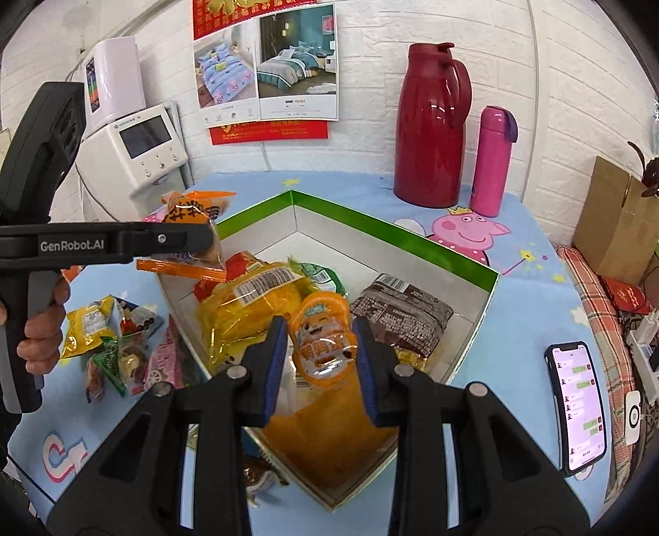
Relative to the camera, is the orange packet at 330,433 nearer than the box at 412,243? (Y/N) Y
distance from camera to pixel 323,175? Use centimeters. Approximately 57.4 cm.
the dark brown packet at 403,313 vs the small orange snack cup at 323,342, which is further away The dark brown packet is farther.
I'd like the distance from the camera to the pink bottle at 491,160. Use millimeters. I'd say 327 mm.
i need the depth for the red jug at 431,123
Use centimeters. Somewhere near 34.4 cm.
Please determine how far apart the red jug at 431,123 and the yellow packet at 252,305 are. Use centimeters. ~38.5 cm
